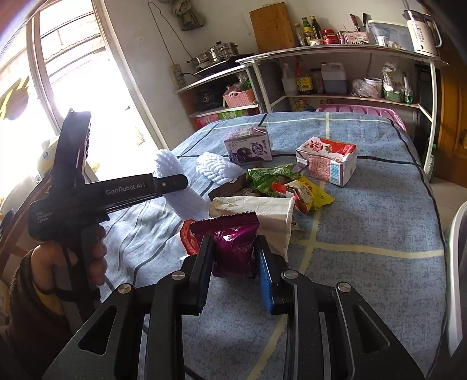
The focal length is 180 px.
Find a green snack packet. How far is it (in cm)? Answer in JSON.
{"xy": [268, 178], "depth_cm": 21.8}
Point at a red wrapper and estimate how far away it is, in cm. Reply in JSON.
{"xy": [186, 237], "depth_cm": 15.4}
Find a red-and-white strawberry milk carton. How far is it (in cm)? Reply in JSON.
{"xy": [327, 164], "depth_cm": 19.3}
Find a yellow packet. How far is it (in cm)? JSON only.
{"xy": [315, 195], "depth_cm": 17.9}
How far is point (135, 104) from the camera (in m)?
1.114
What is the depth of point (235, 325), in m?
0.119
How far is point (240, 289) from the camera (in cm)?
14.5
